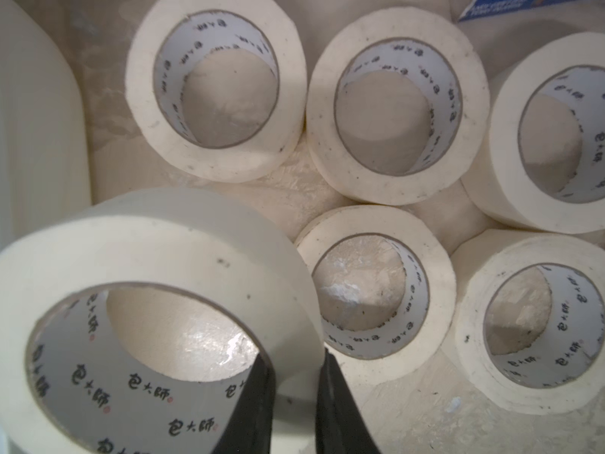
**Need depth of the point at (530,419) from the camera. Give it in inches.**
8.6 inches

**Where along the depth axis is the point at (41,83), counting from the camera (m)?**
0.143 metres

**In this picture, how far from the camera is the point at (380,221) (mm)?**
169 millimetres

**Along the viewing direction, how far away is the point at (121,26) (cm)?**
19.2 centimetres

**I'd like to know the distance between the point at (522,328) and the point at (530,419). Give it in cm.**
7.3 centimetres

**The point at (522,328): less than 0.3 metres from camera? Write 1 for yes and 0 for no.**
1

